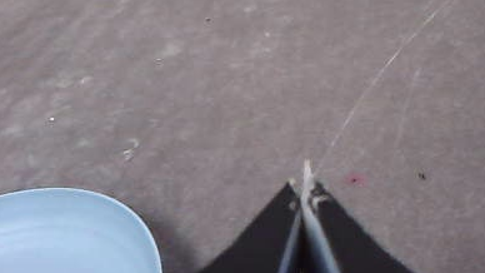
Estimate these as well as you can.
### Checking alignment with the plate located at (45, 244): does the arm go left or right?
Left

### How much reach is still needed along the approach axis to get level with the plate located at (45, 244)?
14.2 cm

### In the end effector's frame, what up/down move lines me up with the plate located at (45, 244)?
Down by 12.0 cm

